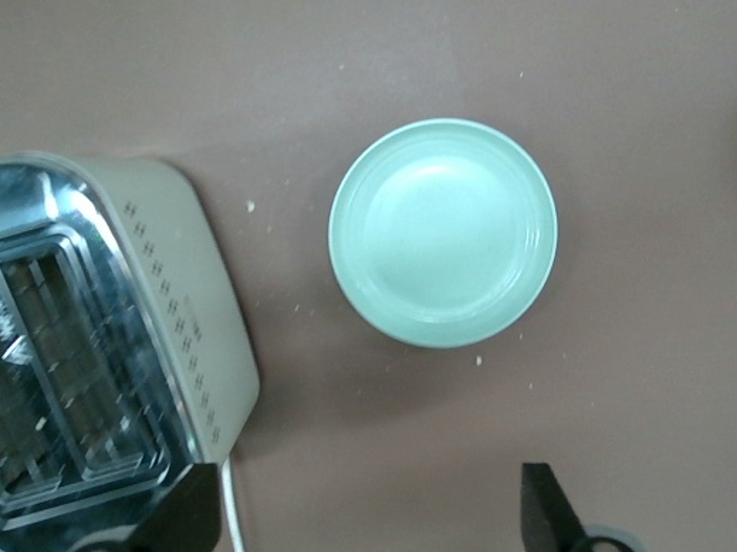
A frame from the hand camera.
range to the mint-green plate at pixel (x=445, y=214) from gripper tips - 34.8 cm
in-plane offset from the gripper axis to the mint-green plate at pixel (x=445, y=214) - 4.4 cm right, then 8.2 cm up
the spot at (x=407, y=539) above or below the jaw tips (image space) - below
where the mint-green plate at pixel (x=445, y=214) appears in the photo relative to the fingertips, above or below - above
